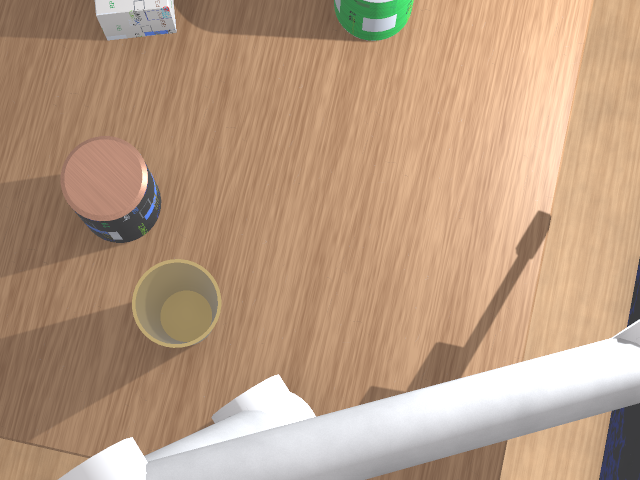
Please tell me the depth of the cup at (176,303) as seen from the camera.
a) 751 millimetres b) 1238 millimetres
b
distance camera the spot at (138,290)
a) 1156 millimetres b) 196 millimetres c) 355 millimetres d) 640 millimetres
a
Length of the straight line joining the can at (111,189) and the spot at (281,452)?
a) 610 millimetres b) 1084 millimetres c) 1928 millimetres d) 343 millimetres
d
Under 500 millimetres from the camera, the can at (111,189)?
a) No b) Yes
a
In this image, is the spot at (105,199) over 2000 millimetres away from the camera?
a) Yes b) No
b
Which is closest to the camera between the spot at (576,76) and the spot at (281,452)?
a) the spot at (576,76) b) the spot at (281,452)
b
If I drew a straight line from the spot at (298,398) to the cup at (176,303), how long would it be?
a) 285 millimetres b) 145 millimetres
b
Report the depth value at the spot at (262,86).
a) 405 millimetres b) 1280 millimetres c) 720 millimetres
b
